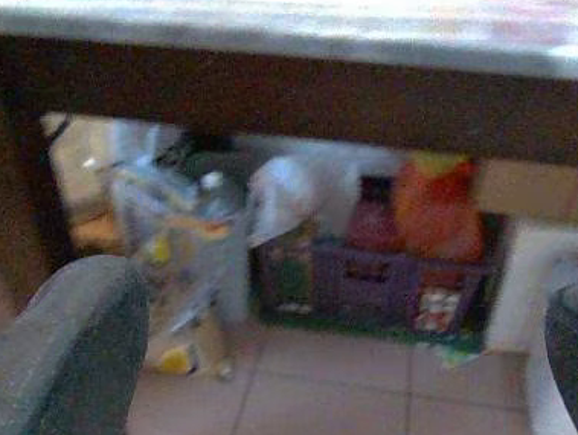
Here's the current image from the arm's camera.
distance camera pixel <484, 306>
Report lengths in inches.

I'd estimate 43.5in.

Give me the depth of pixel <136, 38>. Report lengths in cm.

The depth is 43.5cm.

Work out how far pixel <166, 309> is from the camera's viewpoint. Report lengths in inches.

The depth is 39.5in.

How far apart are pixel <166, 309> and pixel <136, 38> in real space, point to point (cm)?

63.5cm

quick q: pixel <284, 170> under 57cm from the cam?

No

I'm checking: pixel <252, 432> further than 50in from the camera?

No

